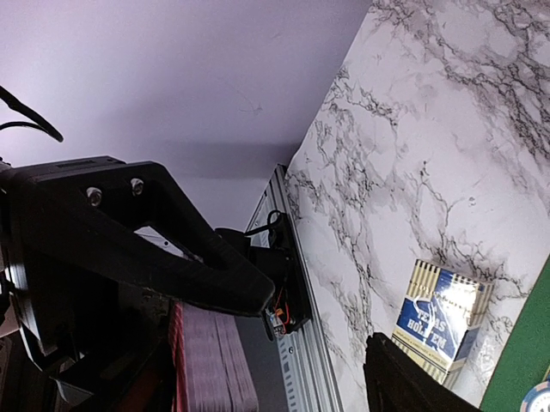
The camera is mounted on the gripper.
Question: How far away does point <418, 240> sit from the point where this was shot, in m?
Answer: 0.235 meters.

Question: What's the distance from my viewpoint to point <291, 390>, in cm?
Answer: 37.3 centimeters.

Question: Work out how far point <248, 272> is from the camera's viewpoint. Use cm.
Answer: 8.9 centimeters.

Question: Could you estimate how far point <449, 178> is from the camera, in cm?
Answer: 21.2 centimeters.

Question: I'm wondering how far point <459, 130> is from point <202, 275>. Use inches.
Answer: 9.2 inches.

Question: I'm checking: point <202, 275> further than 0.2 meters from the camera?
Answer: No.

